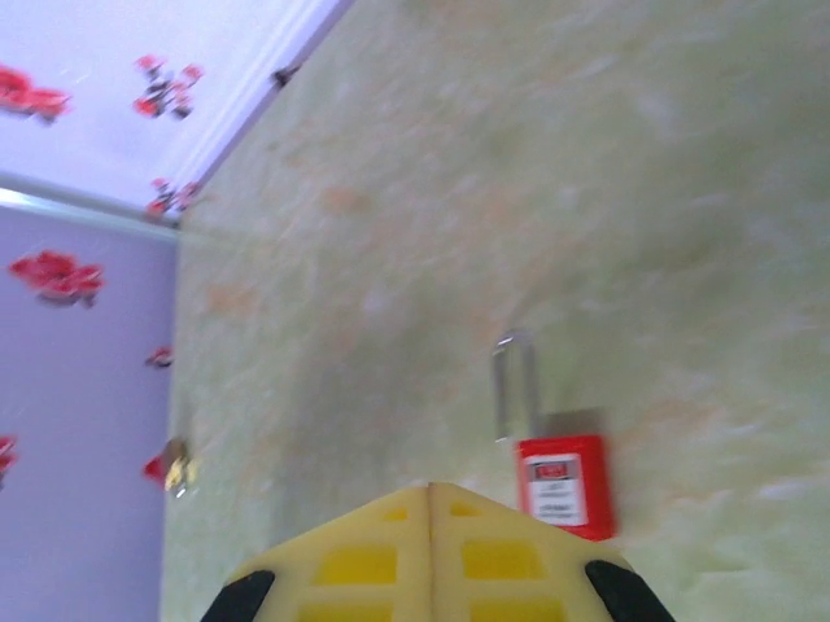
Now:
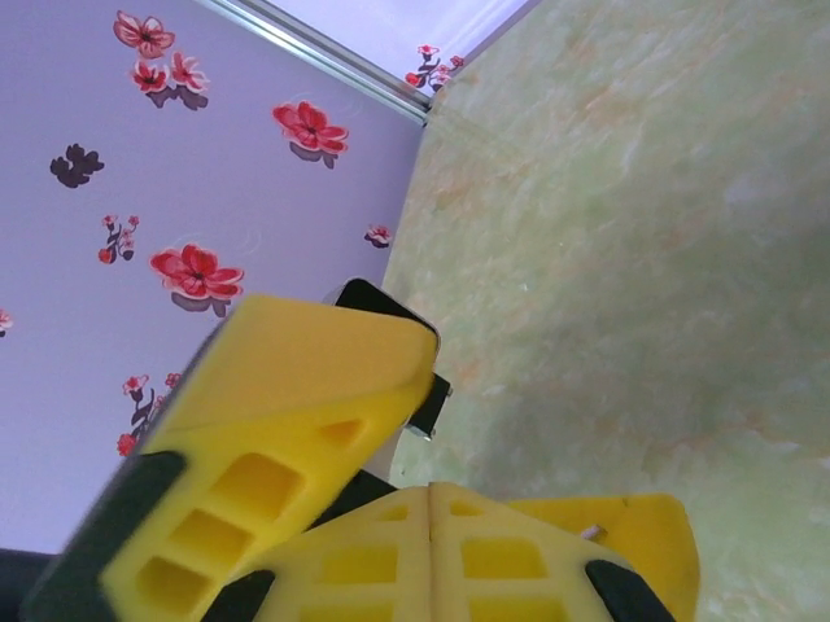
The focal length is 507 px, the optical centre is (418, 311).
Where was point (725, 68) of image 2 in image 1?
[351, 209]
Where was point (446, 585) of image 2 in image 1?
on the gripper
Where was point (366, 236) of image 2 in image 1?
[146, 361]
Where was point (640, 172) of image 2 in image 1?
[320, 290]
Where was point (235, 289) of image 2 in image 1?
[10, 458]
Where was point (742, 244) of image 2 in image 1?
[379, 340]
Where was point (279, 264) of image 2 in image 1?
[55, 418]
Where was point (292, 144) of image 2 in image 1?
[42, 294]
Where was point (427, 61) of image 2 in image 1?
[163, 191]
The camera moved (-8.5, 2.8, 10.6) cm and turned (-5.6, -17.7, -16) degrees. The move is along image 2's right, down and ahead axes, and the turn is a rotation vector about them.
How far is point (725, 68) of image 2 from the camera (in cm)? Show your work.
Same point in image 1: (351, 209)
Lens distortion: small
With the camera's turn undone = (351, 209) rotated by (5.6, 17.7, 16) degrees = (547, 162)
Shift in x = 547 - 725 = -178 px
Pixels from centre = 547 - 418 = 129 px
Depth = (focal length * move right - pixels from centre * move ahead) / shift = (507 * (-8.5) - 129 * 10.6) / (-178) = (-4309.5 - 1367.4) / (-178) = -5676.9 / (-178) = 31.9 cm
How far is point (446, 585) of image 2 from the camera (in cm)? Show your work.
Same point in image 1: it moves with the camera, so can't triangulate
Estimated depth ≈ 6.0 cm
